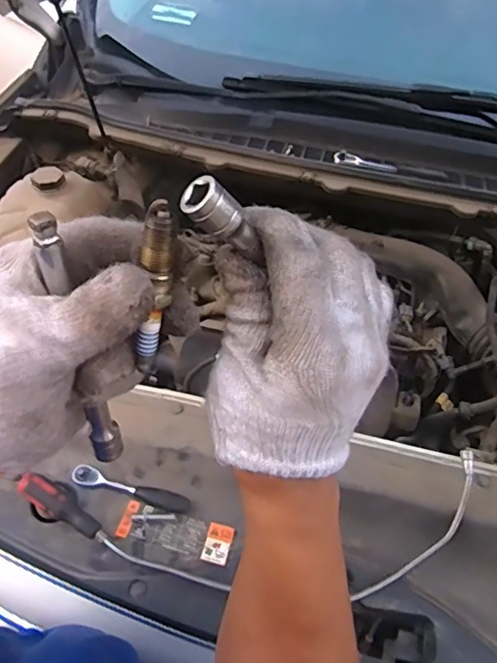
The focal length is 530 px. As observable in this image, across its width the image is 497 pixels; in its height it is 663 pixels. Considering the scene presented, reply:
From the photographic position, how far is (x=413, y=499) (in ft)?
1.979

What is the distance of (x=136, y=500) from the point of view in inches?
24.64

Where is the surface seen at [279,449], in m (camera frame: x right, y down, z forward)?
(0.014, 0.053, 0.237)

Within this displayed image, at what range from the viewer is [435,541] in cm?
58.2

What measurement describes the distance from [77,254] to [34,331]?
40 millimetres

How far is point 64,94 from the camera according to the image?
1.164 meters

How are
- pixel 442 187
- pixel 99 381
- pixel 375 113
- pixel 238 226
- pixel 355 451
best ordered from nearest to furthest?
pixel 238 226 → pixel 99 381 → pixel 355 451 → pixel 442 187 → pixel 375 113

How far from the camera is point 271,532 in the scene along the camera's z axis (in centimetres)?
26.3

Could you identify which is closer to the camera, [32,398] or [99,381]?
[32,398]

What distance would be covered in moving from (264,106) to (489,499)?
780 millimetres

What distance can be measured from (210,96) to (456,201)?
0.525 m

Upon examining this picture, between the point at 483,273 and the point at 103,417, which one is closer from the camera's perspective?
the point at 103,417

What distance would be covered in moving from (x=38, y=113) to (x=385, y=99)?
666 mm

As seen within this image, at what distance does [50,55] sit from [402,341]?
3.169 feet

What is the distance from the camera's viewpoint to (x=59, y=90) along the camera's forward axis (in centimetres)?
116.4

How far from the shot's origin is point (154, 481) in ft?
2.087

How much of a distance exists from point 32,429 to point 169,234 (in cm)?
10.3

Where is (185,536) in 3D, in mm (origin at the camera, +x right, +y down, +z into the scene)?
(-72, 233, 606)

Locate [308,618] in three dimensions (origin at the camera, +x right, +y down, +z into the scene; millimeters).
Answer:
(31, 149, 277)

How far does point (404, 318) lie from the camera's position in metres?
0.958

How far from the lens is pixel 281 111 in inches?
39.13

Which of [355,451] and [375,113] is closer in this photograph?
[355,451]

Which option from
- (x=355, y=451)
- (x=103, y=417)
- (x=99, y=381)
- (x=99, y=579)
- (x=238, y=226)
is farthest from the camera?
(x=355, y=451)
